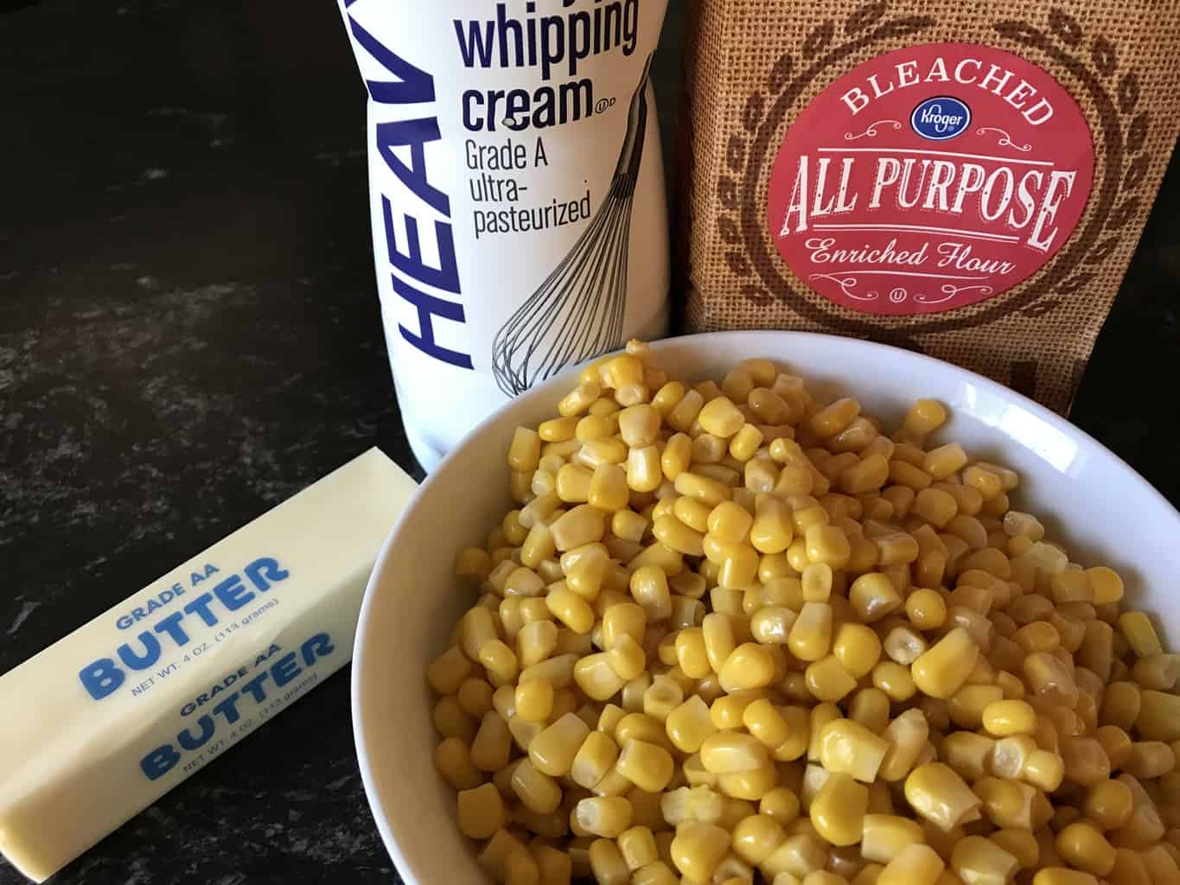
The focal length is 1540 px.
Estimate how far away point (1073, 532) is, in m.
0.280
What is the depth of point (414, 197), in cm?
26.6
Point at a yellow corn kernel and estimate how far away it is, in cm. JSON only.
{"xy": [940, 795], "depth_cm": 23.4}
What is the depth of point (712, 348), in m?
0.292
